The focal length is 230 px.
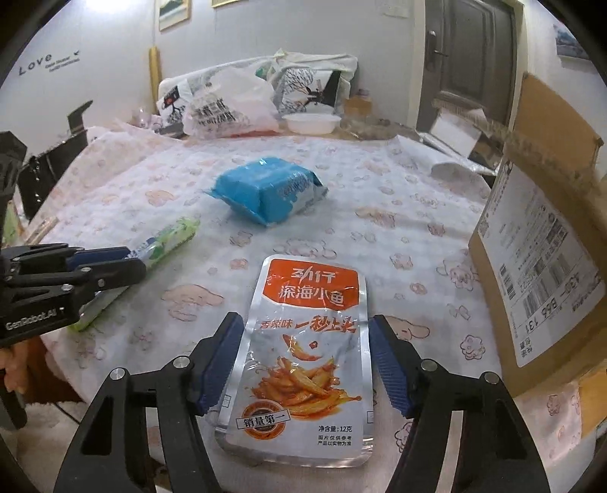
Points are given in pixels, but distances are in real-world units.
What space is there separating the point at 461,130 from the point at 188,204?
43.2 centimetres

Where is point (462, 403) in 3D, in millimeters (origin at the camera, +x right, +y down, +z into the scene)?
(54, 48, 53)

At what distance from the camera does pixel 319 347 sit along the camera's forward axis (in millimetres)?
113

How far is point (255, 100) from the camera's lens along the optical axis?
0.43 metres

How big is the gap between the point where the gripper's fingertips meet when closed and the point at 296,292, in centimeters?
2.0

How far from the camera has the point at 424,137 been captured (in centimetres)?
34.9

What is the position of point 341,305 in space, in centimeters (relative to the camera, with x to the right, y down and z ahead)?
(2.3, 2.7, 13.3)

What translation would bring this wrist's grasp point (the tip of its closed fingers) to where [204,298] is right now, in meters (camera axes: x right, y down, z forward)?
(-0.067, -0.009, 0.017)

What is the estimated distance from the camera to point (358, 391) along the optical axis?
96 mm

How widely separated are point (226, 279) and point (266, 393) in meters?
0.09

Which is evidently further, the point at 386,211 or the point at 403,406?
the point at 386,211

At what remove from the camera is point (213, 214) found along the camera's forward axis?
0.22 metres

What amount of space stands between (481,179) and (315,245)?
294 millimetres

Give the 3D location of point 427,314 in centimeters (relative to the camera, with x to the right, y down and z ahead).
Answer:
(8.3, 3.7, 13.7)

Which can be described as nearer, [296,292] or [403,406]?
[403,406]

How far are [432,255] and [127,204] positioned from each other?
373 millimetres

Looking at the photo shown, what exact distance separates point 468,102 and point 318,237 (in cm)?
212.9

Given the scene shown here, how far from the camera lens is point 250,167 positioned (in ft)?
0.70

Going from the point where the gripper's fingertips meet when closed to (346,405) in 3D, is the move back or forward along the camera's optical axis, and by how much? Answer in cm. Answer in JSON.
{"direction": "back", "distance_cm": 3.8}

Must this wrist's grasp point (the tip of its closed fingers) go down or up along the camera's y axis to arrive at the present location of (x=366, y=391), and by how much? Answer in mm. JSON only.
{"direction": "down", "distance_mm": 28}

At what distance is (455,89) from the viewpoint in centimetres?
120.1

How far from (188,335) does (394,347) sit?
115 mm

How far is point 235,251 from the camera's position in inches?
7.17

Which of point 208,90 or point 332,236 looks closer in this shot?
point 332,236

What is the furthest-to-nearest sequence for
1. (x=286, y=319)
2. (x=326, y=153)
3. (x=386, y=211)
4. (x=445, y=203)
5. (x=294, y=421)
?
(x=326, y=153) → (x=445, y=203) → (x=386, y=211) → (x=286, y=319) → (x=294, y=421)

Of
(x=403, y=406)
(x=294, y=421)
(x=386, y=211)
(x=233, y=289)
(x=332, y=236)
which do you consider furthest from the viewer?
(x=386, y=211)

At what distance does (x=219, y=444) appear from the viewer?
0.08m
